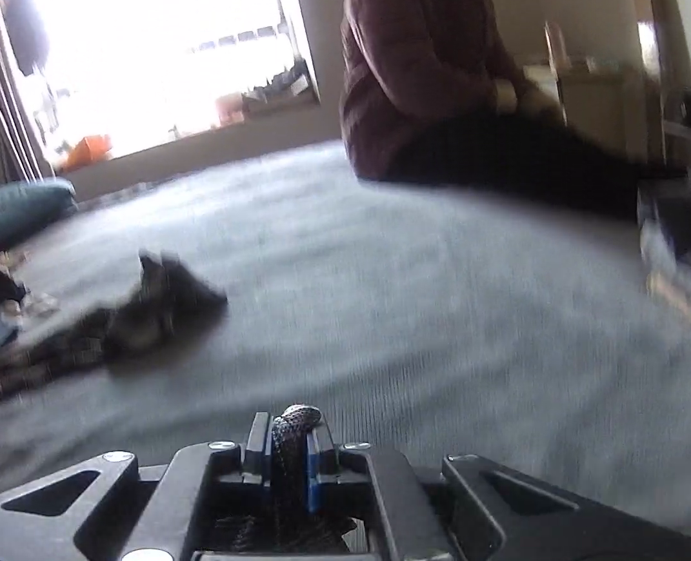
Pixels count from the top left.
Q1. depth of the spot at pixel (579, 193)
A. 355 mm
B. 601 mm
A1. B

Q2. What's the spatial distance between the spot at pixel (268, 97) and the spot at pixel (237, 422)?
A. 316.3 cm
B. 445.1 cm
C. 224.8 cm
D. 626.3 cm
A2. C

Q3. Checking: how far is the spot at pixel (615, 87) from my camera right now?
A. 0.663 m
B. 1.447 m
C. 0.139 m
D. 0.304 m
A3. B

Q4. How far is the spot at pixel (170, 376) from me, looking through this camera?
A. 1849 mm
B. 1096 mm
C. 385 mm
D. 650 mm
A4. C

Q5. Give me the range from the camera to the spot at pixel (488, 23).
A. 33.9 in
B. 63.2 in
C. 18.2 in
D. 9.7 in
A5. A

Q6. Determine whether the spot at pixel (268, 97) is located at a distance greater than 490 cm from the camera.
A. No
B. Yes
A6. A

